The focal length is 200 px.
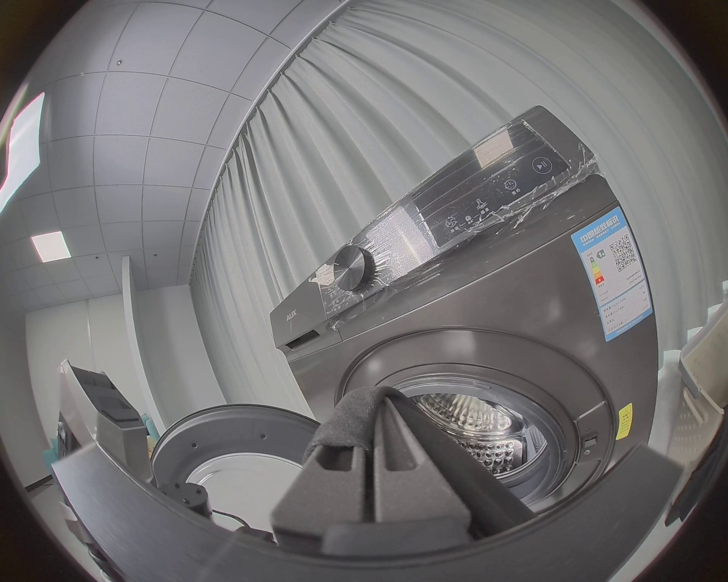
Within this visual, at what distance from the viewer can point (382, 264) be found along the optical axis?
234 mm

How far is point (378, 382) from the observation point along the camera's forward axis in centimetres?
28.6

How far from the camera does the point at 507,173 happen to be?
14.3 centimetres

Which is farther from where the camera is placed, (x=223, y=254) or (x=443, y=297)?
(x=223, y=254)

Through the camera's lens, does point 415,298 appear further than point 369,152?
No

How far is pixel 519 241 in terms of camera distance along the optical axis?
0.490 ft

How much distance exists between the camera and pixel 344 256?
0.850 ft

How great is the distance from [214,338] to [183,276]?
1.76 meters

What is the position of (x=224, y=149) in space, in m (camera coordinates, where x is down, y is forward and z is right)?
(-1.573, 1.590, -1.548)

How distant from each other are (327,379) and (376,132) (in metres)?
0.98

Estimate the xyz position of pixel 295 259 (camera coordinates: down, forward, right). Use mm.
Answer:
(-184, 1108, -404)

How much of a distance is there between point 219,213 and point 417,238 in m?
2.60

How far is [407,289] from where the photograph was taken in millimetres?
222

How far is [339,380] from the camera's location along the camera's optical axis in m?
0.32

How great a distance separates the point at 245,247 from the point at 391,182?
1.31 metres

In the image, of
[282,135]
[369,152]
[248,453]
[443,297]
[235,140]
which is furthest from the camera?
[235,140]

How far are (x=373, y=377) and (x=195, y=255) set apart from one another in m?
4.01

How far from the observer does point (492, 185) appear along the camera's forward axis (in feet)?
0.50

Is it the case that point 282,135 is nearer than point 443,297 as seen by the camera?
No

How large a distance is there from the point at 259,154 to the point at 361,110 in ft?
3.27

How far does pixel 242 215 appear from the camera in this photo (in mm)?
1492

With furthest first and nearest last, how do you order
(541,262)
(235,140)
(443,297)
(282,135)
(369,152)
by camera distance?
(235,140)
(282,135)
(369,152)
(443,297)
(541,262)

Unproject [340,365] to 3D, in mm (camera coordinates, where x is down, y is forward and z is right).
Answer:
(125, 314, -40)
